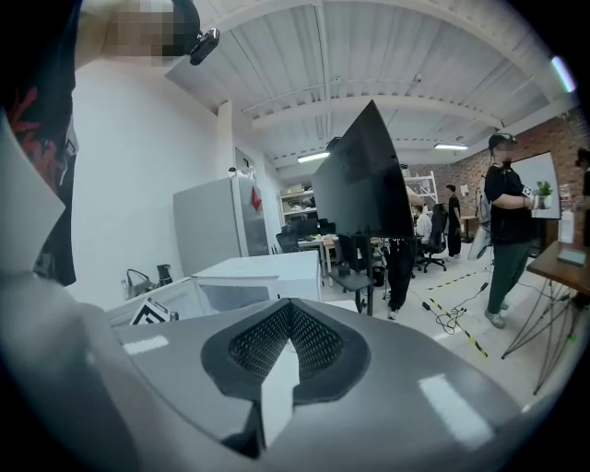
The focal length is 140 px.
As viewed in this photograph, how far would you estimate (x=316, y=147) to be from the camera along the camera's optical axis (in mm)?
3168

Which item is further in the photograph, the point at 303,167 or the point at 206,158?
the point at 303,167

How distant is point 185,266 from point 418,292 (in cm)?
256.9

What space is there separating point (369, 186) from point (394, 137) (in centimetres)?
343.5

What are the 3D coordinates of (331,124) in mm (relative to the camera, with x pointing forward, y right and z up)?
(2253, 702, 2082)

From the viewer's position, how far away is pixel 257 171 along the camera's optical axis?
2.044m

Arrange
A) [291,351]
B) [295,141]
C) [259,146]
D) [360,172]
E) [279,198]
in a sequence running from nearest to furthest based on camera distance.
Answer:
1. [291,351]
2. [360,172]
3. [259,146]
4. [295,141]
5. [279,198]

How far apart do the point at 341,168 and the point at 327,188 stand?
0.335 m

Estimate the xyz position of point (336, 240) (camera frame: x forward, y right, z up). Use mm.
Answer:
(1930, 582, -112)

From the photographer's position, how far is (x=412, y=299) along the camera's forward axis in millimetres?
1336

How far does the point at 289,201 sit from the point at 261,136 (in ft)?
5.537

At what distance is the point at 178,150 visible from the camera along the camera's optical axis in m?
0.931

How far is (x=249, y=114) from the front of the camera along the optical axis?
1757 mm

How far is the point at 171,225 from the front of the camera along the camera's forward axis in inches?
34.55

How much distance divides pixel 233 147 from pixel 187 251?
51.20 inches

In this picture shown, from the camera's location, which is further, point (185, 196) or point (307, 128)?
point (307, 128)

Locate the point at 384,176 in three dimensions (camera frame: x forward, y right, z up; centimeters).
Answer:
(59.4, 44.6, 27.8)

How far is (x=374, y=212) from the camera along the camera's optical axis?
73.6cm

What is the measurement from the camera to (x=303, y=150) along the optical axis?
10.682 feet

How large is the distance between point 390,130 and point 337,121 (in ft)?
4.395

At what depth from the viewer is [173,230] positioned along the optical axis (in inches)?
34.99

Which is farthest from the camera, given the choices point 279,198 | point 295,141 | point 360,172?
point 279,198
